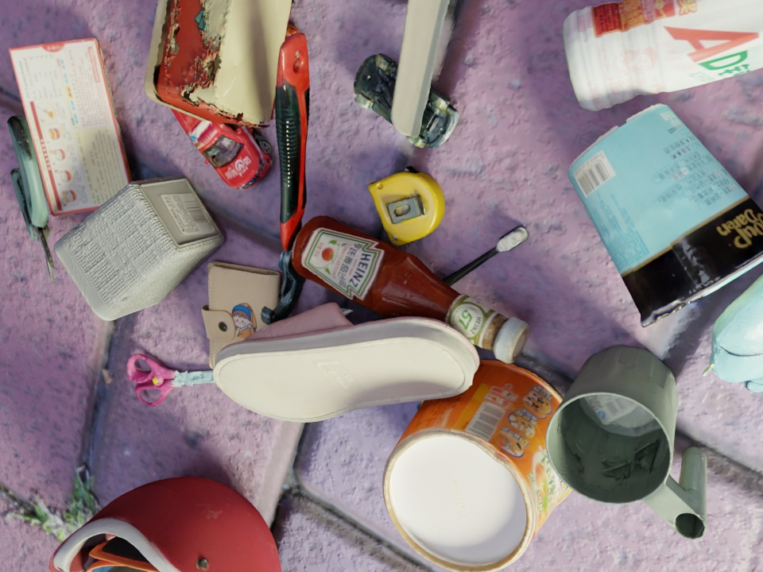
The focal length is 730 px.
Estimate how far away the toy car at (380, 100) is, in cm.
57.0
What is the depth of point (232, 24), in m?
0.61
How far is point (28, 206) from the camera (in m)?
0.70
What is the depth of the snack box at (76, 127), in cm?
69.2
